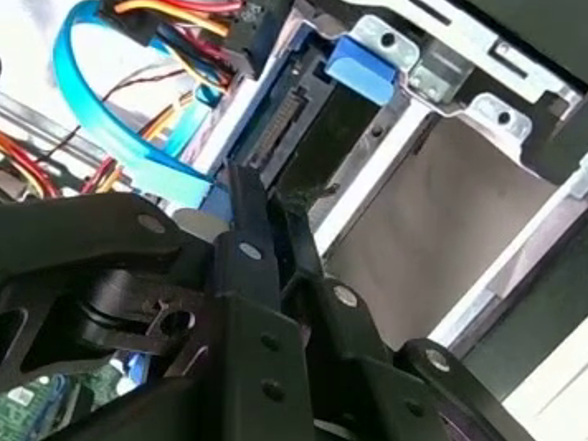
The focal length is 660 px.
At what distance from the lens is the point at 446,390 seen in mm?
113

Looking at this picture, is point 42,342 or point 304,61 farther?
point 304,61

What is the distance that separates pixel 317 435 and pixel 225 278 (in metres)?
0.029

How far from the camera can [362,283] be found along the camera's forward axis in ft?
0.993

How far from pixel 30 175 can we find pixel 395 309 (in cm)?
15.1

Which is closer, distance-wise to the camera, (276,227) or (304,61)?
(276,227)

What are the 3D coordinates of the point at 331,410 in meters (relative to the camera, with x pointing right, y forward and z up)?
(0.006, 0.102, -0.030)

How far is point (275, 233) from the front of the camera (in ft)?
0.472

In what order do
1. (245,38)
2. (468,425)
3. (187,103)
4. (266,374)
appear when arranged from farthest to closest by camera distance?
1. (187,103)
2. (245,38)
3. (468,425)
4. (266,374)

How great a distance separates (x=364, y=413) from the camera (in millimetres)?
94

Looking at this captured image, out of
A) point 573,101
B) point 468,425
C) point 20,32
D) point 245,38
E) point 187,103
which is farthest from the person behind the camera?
point 20,32

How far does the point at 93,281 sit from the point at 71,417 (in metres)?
0.246

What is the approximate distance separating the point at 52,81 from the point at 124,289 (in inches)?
9.53

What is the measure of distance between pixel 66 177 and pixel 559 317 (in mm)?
242

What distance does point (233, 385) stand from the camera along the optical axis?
0.258 feet

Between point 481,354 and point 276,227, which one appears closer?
point 276,227

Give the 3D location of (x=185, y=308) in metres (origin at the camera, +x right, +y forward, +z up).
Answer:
(-0.018, 0.110, -0.015)

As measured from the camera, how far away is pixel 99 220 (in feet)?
0.331

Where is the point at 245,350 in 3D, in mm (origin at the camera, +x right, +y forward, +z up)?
(-7, 86, -17)

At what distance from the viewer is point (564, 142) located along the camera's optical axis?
0.544 feet

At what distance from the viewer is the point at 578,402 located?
1.356 feet

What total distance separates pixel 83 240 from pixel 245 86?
0.092 meters

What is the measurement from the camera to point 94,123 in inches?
6.08
